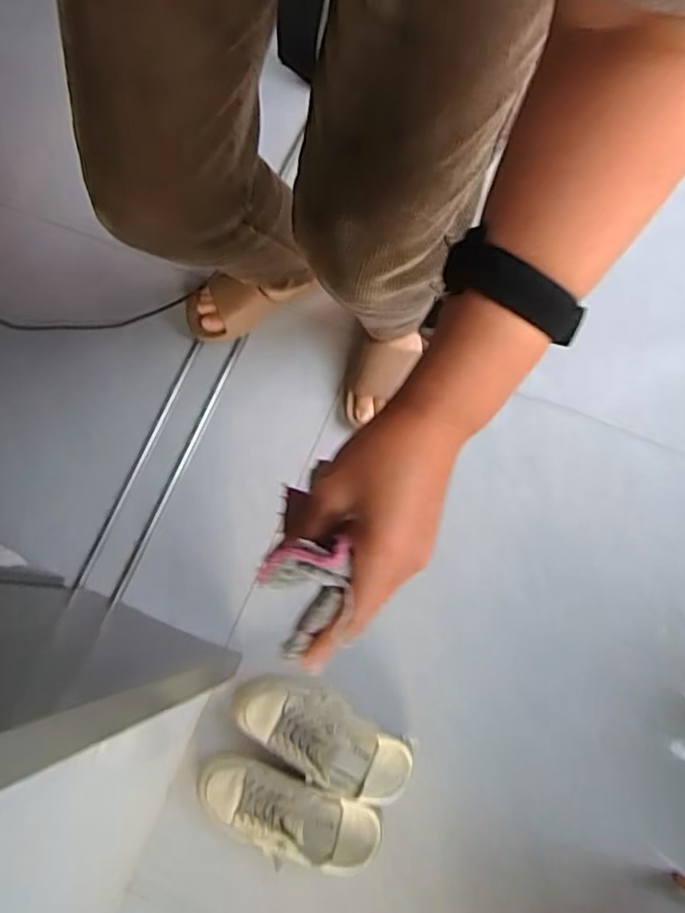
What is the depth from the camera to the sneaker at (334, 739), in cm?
78.6
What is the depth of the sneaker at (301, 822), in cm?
76.6
